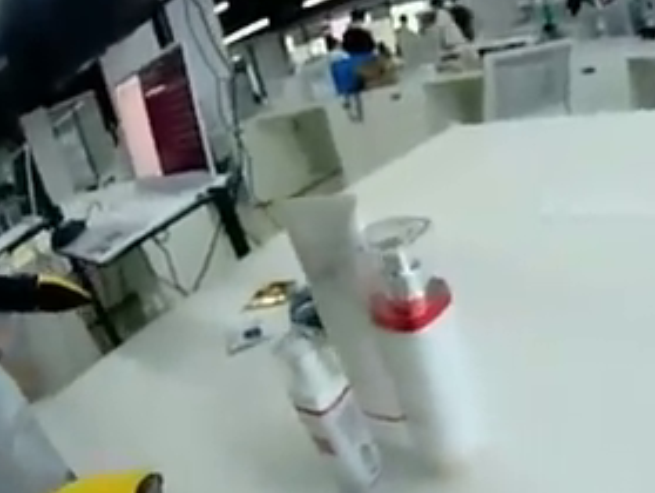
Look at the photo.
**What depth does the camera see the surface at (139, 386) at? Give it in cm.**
54.2 cm.

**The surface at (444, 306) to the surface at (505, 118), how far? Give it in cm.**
178.9 cm.

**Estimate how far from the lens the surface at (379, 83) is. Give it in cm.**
305.2 cm.

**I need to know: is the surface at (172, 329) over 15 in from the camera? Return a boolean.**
True

